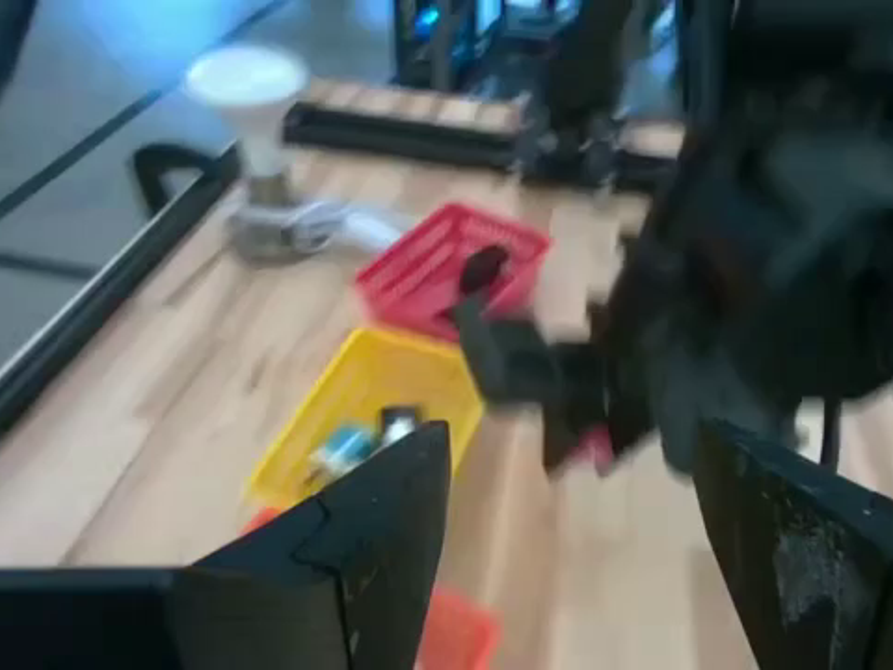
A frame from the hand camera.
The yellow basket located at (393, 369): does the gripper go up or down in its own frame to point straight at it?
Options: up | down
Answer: down
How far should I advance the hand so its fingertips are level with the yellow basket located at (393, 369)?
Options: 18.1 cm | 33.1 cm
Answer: 33.1 cm
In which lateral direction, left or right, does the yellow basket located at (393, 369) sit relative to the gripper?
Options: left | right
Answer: left
